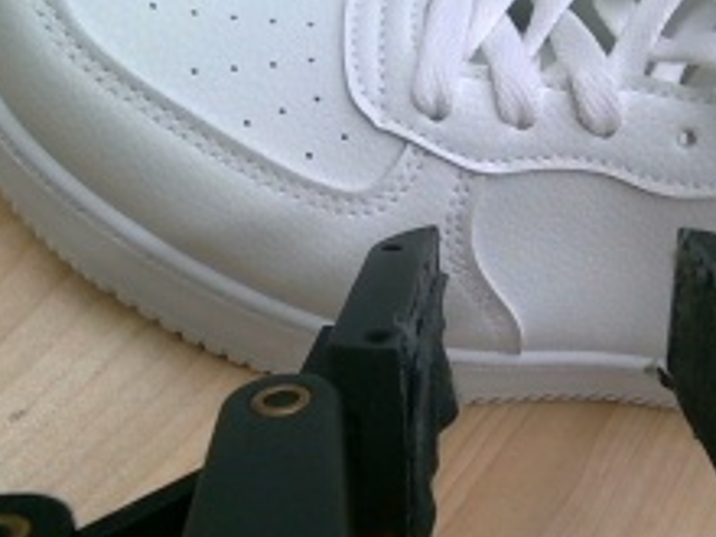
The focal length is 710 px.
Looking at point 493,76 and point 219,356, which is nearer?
point 493,76

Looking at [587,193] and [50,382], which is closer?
[587,193]

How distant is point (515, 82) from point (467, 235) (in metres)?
0.032

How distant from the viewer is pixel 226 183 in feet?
0.469

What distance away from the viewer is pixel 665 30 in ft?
0.464

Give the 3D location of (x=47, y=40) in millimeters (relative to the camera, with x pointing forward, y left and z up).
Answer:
(144, 57, 42)

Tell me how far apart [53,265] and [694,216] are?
140mm

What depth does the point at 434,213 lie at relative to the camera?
142 millimetres

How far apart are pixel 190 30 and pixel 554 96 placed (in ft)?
0.237

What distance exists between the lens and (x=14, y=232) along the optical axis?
0.174m

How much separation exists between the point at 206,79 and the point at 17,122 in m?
0.038

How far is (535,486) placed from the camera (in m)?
0.181

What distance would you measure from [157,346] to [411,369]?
10.5 cm

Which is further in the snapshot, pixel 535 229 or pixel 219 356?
pixel 219 356

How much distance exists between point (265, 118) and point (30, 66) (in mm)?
44

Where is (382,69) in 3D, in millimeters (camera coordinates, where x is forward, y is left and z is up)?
(142, -5, 39)

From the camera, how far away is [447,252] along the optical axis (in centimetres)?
14.5

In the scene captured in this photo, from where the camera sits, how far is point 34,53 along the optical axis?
0.145m

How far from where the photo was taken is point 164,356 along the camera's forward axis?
0.171 meters

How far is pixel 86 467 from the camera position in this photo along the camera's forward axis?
157mm

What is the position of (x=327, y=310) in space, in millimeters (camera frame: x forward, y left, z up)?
(146, 6, -9)
